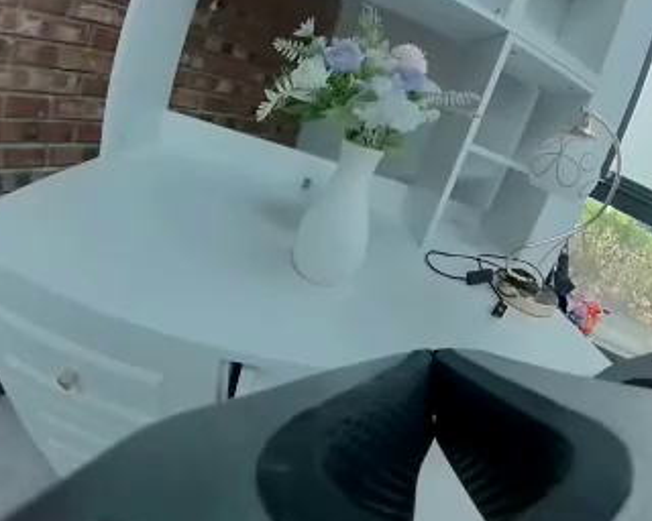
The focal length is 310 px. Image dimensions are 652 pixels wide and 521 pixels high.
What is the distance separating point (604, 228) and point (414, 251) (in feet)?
3.29

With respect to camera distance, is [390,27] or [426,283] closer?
[426,283]

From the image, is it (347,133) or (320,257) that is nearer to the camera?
(347,133)

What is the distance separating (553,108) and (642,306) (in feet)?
3.95

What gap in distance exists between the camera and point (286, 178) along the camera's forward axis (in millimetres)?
824

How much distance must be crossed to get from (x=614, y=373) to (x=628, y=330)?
62.09 inches

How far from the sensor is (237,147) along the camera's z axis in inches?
31.10

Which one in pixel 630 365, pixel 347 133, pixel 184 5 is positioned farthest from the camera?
pixel 184 5

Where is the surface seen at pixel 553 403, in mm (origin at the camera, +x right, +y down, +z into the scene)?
(50, 37, 58)

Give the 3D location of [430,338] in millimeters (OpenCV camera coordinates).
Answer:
(136, 110, 402)

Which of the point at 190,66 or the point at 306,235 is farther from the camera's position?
the point at 190,66

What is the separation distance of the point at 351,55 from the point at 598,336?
5.111 ft

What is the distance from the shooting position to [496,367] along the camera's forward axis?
90mm

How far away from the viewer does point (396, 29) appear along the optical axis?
0.86 metres

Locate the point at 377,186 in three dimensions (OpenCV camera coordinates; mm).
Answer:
(138, -204, 826)

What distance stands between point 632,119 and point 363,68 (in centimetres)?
127.5

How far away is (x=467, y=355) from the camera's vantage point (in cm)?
10.1

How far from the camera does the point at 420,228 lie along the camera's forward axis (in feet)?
2.24

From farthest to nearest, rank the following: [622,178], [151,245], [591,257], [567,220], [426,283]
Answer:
[591,257]
[622,178]
[567,220]
[426,283]
[151,245]

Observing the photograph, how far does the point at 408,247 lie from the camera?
65.1 cm

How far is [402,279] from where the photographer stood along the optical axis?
20.60 inches

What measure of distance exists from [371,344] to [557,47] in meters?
0.69

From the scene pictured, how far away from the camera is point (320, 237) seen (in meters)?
0.42
